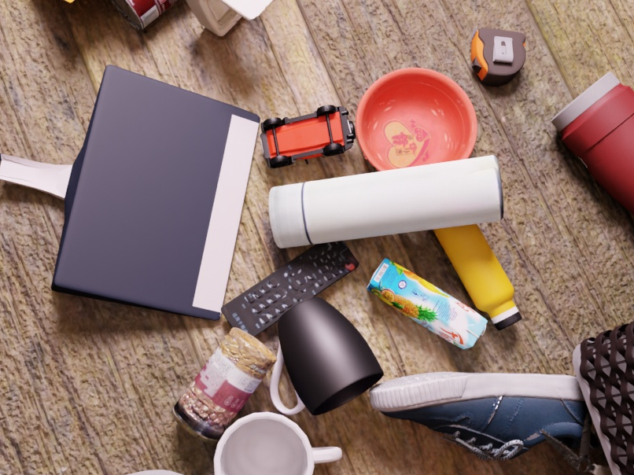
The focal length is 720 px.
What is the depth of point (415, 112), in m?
0.762
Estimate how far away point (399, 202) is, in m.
0.697
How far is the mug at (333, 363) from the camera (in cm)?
73.1
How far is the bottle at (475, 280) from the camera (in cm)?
76.3
